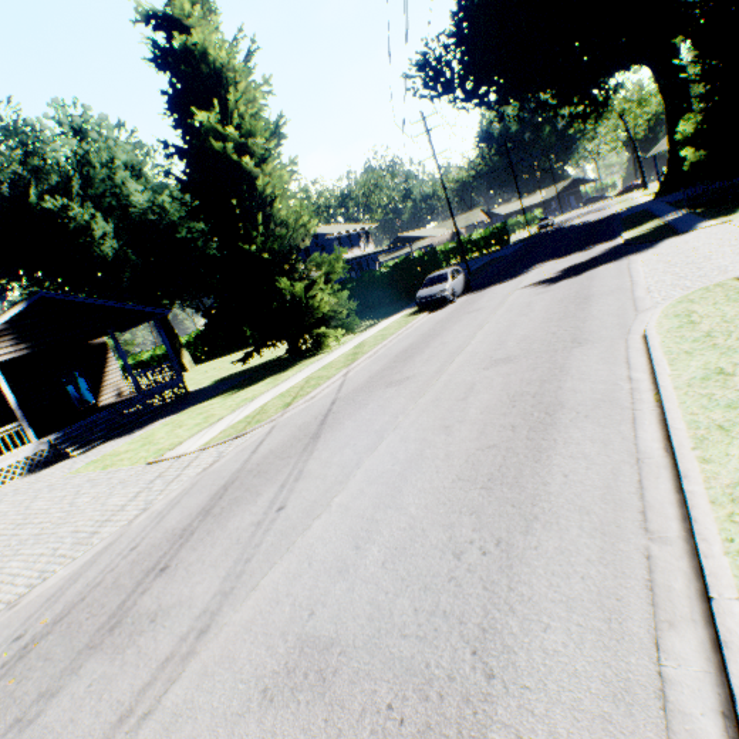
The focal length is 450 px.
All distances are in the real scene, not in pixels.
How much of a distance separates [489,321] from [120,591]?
12.7 meters

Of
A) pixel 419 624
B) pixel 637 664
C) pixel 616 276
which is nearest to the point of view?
pixel 637 664

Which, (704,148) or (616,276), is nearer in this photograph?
(616,276)

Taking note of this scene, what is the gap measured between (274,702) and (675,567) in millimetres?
3398

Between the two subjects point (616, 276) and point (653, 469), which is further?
point (616, 276)

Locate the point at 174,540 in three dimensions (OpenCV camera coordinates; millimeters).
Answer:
(-3131, 2746, 7319)

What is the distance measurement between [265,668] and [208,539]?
3.25 meters

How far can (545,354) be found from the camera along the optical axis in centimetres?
994

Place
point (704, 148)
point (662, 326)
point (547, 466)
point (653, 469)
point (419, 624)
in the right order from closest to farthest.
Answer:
1. point (419, 624)
2. point (653, 469)
3. point (547, 466)
4. point (662, 326)
5. point (704, 148)

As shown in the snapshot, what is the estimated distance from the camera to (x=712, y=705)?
2.63 metres

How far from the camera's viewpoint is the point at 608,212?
5103 centimetres

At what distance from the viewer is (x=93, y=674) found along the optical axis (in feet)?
15.9

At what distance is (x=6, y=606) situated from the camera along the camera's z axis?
23.3 feet

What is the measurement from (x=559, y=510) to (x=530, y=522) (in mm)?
326

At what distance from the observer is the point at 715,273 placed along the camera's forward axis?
11.2 m

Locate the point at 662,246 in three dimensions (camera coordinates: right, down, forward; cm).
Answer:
(1132, -474, 1745)

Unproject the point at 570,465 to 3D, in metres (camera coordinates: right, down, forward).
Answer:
(2.44, 1.16, 5.49)

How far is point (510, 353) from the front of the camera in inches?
430

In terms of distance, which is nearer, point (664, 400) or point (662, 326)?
point (664, 400)

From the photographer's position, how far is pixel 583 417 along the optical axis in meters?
6.56

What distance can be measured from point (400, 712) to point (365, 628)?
35.7 inches

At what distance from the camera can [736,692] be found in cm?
254

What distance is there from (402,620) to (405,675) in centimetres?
56
